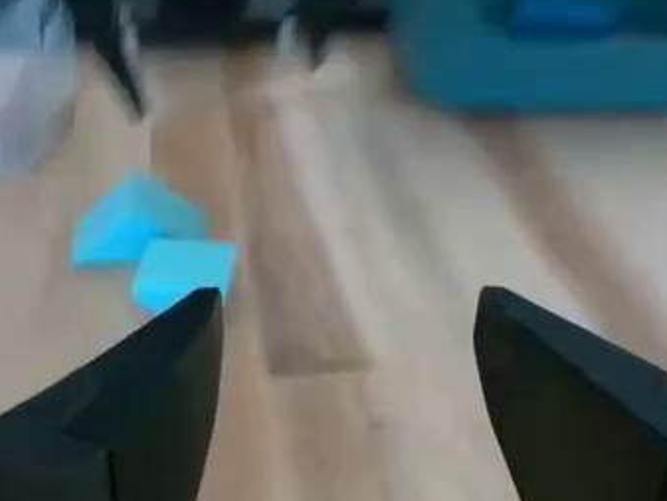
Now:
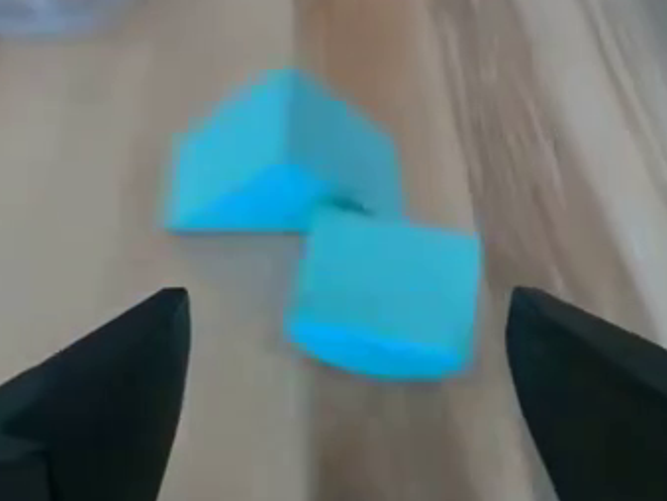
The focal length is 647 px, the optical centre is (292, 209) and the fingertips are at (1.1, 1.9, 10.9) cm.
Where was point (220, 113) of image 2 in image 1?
[100, 205]
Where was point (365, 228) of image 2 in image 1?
[175, 245]
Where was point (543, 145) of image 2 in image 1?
[290, 214]
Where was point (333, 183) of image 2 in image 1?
[164, 228]
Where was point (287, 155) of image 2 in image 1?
[134, 216]
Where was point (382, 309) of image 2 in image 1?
[185, 281]
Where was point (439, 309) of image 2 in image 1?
[215, 281]
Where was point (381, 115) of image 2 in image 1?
[199, 202]
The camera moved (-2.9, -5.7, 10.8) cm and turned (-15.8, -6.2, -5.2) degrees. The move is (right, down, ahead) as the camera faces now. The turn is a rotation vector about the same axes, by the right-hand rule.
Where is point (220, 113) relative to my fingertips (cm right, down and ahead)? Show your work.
In image 1: (100, 205)
Lens distortion: small
Corrected for the turn = (100, 205) rotated by (15.8, 6.2, 5.2) degrees = (177, 9)
Shift in y = 9 - 113 = -104 px
Pixels from centre = 9 - 209 = -200 px
Depth = (focal length × move down - pixels from centre × move ahead) / shift = (647 × (-5.7) - (-200) × 10.8) / (-104) = (-3687.9 - (-2160)) / (-104) = -1527.9 / (-104) = 14.7 cm
Right of the camera = (x - centre x) × depth / focal length = (220 - 292) × 14.7 / 647 = -1.6 cm
Down from the camera = (y - centre y) × depth / focal length = (113 - 209) × 14.7 / 647 = -2.2 cm
From the fingertips = (right, down, depth) - fingertips = (-1.6, -2.2, 14.7) - (1.1, 1.9, 10.9) = (-2.7, -4.1, 3.8) cm
Between the fingers? no
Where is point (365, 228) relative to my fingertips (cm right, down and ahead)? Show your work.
In image 1: (175, 245)
Lens distortion: small
Corrected for the turn = (175, 245) rotated by (15.8, 6.2, 5.2) degrees = (250, 57)
Shift in y = 57 - 228 = -171 px
Pixels from centre = 57 - 209 = -152 px
Depth = (focal length × move down - pixels from centre × move ahead) / shift = (647 × (-5.7) - (-152) × 10.8) / (-171) = (-3687.9 - (-1641.6)) / (-171) = -2046.3 / (-171) = 12.0 cm
Right of the camera = (x - centre x) × depth / focal length = (365 - 292) × 12.0 / 647 = 1.4 cm
Down from the camera = (y - centre y) × depth / focal length = (228 - 209) × 12.0 / 647 = 0.4 cm
From the fingertips = (right, down, depth) - fingertips = (1.4, 0.4, 12.0) - (1.1, 1.9, 10.9) = (0.3, -1.5, 1.1) cm
Between the fingers? no
